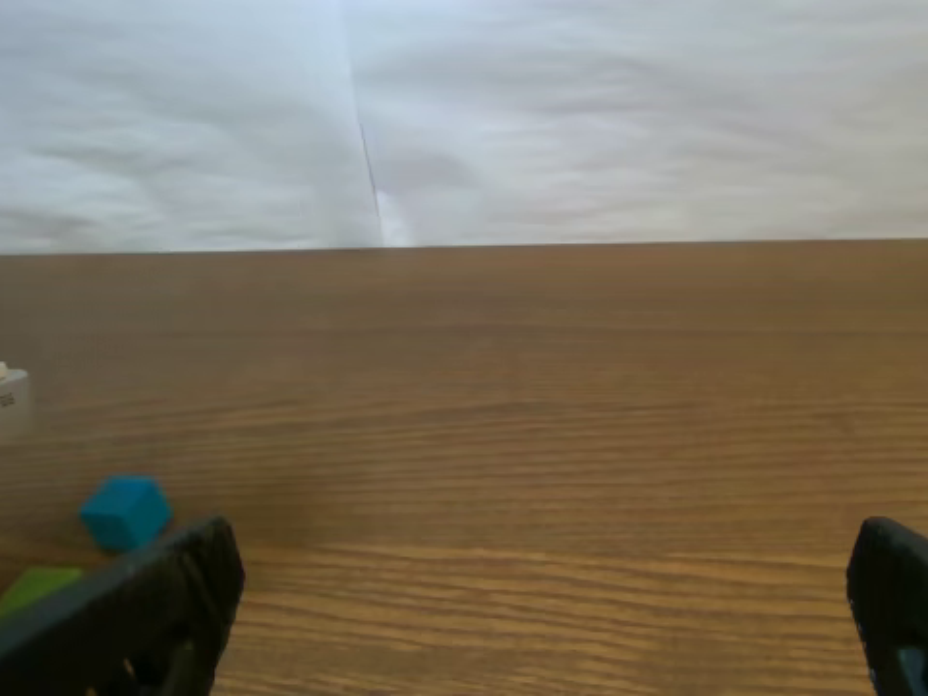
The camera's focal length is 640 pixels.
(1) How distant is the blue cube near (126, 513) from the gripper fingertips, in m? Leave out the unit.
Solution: 0.310
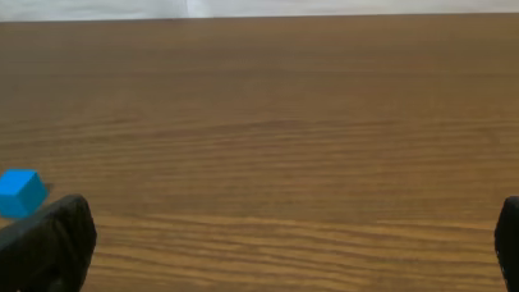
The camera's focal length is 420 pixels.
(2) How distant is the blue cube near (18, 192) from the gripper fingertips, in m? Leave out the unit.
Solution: 0.309
